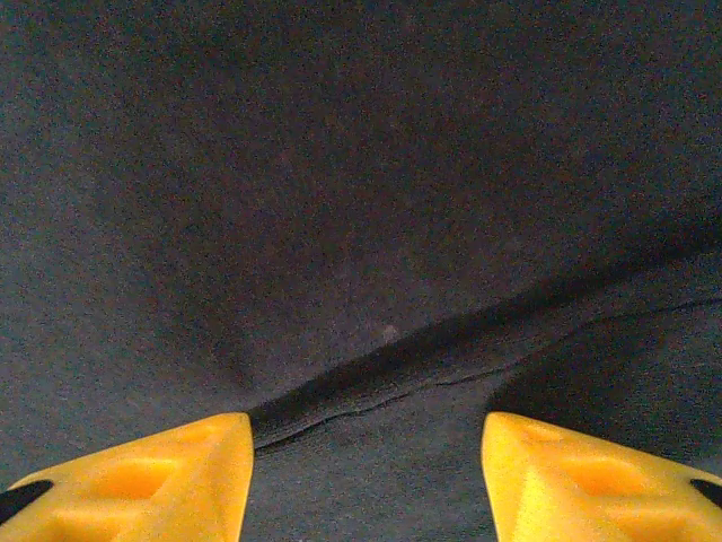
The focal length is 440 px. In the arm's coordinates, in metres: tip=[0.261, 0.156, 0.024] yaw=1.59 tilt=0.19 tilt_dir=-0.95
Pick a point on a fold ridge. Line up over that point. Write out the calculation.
Fold ridge: pixel (451, 356)
Going straight down, the gripper lands at: (371, 409)
Offset right in the image ≈ 0.015 m
Offset up in the image ≈ 0.020 m
Image right, in the arm's axes = (cos(yaw), sin(yaw)) = (cos(1.59), sin(1.59)) = (-0.019, 1.000)
Image up, in the arm's axes = (-sin(yaw), cos(yaw)) = (-1.000, -0.019)
Move = offset right × image right + offset up × image up = 0.015 × (-0.019, 1.000) + 0.020 × (-1.000, -0.019) = (-0.020, 0.015) m
Goal = tip + move = (0.261, 0.156) + (-0.020, 0.015) = (0.241, 0.171) m
Length of the move = √((-0.020)² + 0.015²) = 0.025 m
Lined up before moving (within 0.02 m)? 0.025 ≥ 0.02, so no
